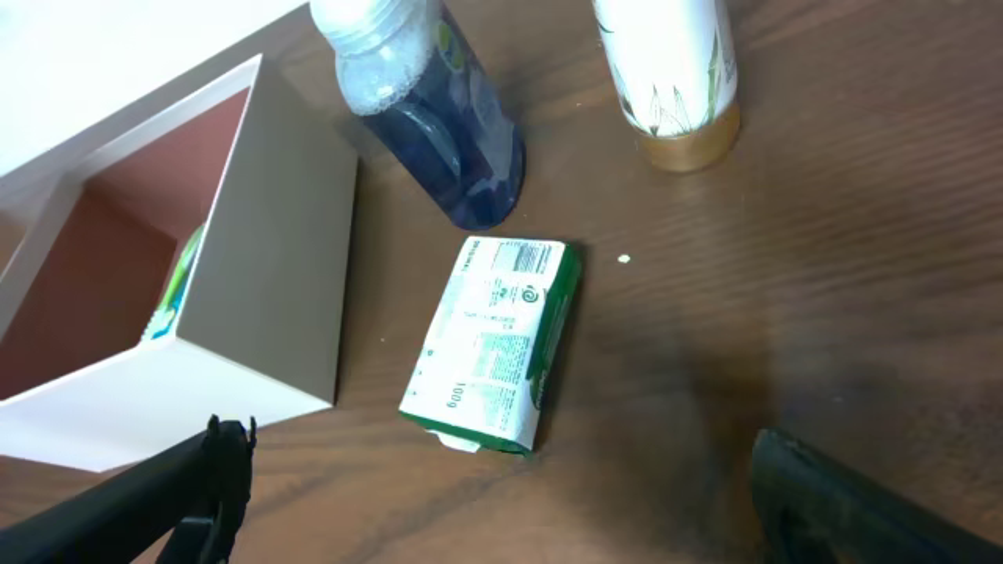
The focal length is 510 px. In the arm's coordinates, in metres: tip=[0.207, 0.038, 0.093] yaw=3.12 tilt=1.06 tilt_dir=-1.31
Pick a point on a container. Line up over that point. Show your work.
Container: pixel (412, 79)
Going straight down, the gripper lands at: (638, 529)
Error right in the picture ≈ -0.048 m
Error up in the picture ≈ 0.163 m
Picture right, in the arm's axes = (cos(yaw), sin(yaw)) = (cos(3.12), sin(3.12)) = (-1.000, 0.022)
Picture up, in the arm's axes = (-sin(yaw), cos(yaw)) = (-0.022, -1.000)
Move = error right · picture right + error up · picture up = -0.048 · (-1.000, 0.022) + 0.163 · (-0.022, -1.000) = (0.044, -0.164) m
Target = tip + move = (0.207, 0.038) + (0.044, -0.164) = (0.251, -0.126) m
Length of the move = √(0.044² + (-0.164)²) = 0.170 m
Lined up before the move (within 0.02 m)? 0.170 ≥ 0.02, so no
